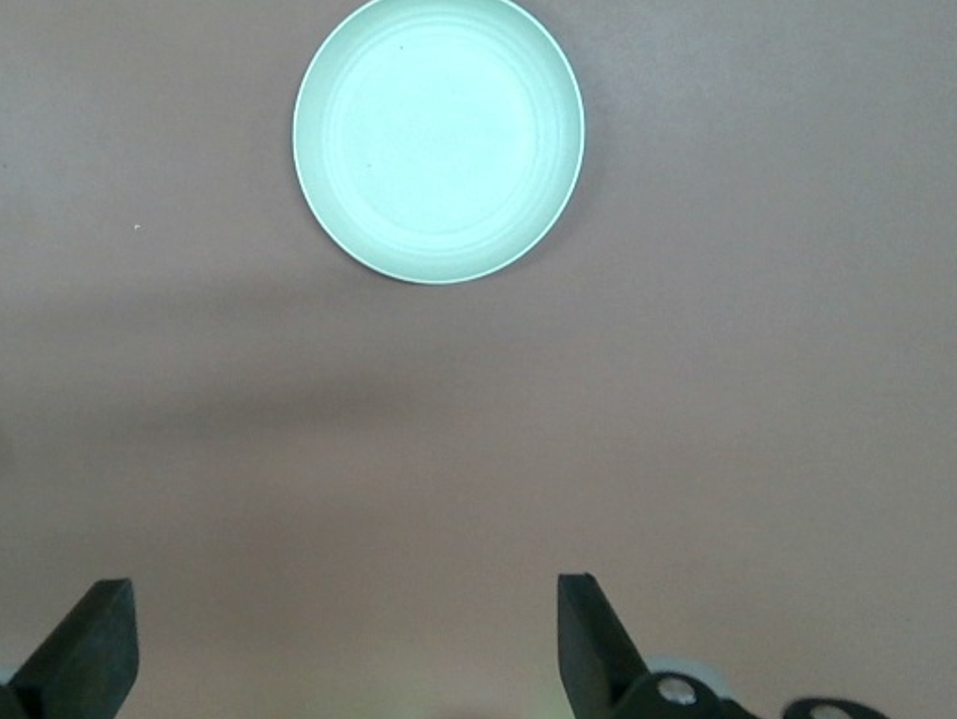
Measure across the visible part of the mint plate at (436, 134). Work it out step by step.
Actual size ≈ 22.8 cm
Edge pixels: (292, 134), (584, 134)
Size in the image = 584 − 292 = 292 px
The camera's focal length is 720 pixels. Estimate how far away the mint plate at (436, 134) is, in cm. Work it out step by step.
Depth = focal length × actual size / size in the image = 720 × 22.8 / 292 = 56.2 cm
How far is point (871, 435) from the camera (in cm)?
58.9
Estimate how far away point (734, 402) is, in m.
0.59
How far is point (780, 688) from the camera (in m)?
0.64
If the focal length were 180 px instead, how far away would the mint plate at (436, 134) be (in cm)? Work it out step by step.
Depth = focal length × actual size / size in the image = 180 × 22.8 / 292 = 14.1 cm
